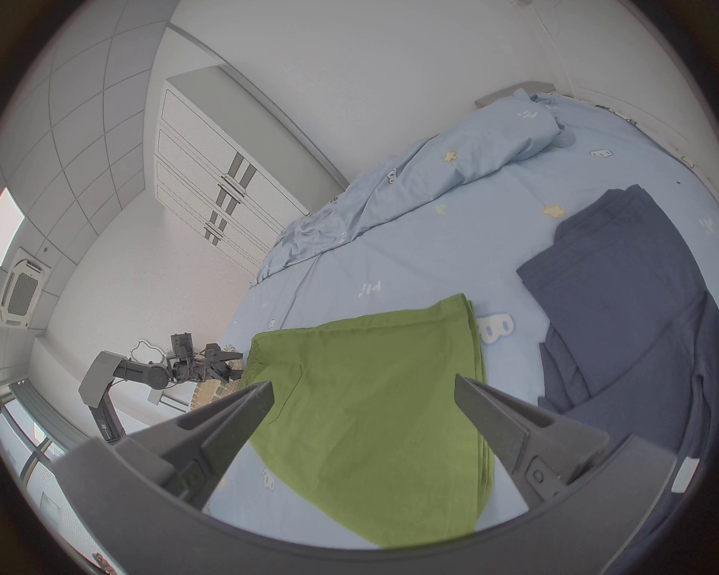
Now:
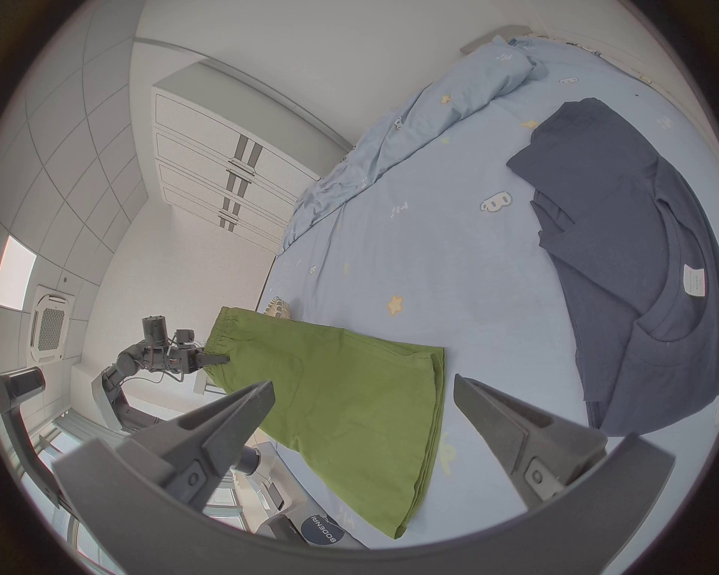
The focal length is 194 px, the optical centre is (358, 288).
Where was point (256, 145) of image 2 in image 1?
[250, 166]
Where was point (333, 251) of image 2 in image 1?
[294, 311]
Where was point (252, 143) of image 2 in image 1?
[247, 163]
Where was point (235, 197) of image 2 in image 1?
[223, 213]
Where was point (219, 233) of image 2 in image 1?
[204, 244]
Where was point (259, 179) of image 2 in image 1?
[248, 201]
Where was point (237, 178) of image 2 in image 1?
[227, 194]
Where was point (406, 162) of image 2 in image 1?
[392, 225]
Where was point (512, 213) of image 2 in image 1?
[509, 354]
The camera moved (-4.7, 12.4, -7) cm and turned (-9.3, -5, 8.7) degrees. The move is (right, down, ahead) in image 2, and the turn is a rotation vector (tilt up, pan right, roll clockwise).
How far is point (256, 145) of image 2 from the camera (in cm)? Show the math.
In image 1: (250, 166)
Lens distortion: too large to triangulate
Estimated depth ≈ 105.6 cm
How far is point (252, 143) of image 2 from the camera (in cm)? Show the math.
In image 1: (247, 163)
Lens distortion: too large to triangulate
Estimated depth ≈ 103.6 cm
